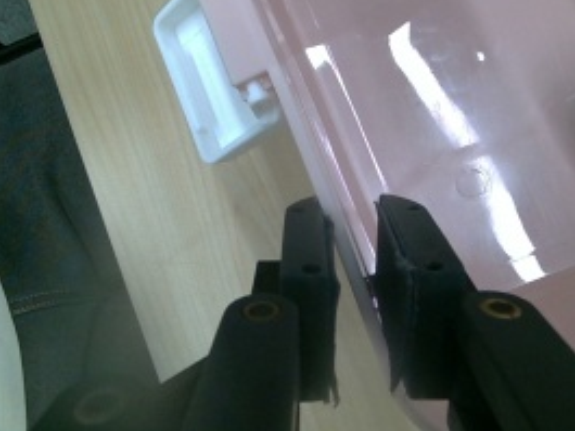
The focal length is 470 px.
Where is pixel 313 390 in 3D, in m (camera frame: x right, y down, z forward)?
(0.005, 0.030, 0.082)

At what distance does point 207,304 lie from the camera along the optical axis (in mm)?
237

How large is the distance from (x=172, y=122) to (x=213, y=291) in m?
0.089

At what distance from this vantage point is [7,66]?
1.178 feet

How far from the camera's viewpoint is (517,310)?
68 millimetres

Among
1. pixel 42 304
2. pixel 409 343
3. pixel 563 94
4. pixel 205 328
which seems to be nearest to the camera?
pixel 409 343

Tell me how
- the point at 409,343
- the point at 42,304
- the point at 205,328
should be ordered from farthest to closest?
the point at 42,304 → the point at 205,328 → the point at 409,343

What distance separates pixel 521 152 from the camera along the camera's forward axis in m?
0.204

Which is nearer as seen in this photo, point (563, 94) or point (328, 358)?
point (328, 358)

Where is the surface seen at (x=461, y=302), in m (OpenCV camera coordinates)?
(0.027, 0.013, 0.072)

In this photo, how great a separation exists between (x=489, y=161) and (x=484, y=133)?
0.51 inches

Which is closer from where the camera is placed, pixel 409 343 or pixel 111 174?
pixel 409 343

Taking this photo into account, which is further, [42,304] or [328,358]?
[42,304]

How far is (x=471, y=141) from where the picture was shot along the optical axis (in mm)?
209

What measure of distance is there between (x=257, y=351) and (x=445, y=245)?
0.133ft

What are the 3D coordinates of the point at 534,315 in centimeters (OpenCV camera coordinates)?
(3.6, 1.5, 6.7)

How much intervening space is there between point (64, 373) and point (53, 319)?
1.49 inches

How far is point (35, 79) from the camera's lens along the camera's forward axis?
1.112 feet

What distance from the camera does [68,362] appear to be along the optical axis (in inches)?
13.17

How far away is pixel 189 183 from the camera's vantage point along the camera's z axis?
0.241 metres

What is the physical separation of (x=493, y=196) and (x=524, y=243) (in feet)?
0.081

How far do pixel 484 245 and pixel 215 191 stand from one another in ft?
0.428

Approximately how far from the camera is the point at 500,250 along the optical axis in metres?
0.206
